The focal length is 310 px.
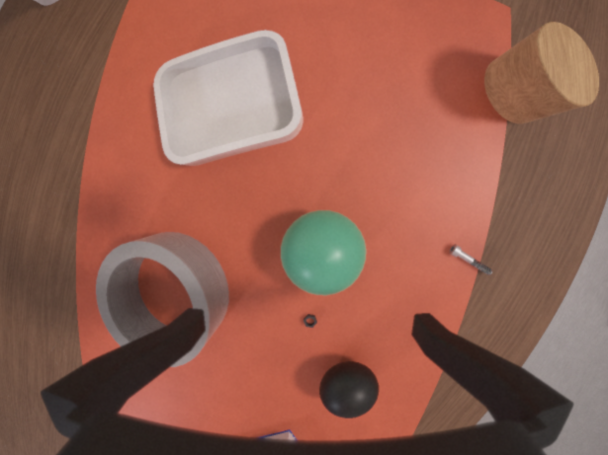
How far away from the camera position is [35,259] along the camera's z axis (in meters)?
0.258

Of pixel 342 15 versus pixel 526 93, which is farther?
pixel 342 15

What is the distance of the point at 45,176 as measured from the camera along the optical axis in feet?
0.806

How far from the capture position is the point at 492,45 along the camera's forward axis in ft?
0.677

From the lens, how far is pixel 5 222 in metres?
0.257

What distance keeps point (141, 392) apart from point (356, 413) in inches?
8.68

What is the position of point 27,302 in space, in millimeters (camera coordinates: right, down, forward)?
(-335, 90, 267)

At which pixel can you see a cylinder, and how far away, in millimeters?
[543, 75], 139 millimeters

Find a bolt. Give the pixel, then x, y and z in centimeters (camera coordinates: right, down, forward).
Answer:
(469, 259), at (13.0, 2.5, 22.3)

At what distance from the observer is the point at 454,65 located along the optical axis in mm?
212

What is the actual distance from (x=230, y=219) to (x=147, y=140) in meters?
0.100

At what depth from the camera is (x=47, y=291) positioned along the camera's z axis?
0.859 ft

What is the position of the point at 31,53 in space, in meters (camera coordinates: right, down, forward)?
(-0.324, -0.207, 0.230)

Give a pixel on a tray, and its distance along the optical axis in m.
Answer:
(227, 99), 0.223 m

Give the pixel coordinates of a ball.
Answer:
[323,253]

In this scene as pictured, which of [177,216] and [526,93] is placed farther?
[177,216]

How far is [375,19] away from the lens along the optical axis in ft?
0.693

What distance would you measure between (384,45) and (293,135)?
10.5 centimetres

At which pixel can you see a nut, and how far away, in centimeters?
(307, 324), 24.1 centimeters

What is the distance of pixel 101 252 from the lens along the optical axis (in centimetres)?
24.9

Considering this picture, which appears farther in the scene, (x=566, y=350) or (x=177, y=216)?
(x=566, y=350)

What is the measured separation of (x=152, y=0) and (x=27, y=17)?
223 mm
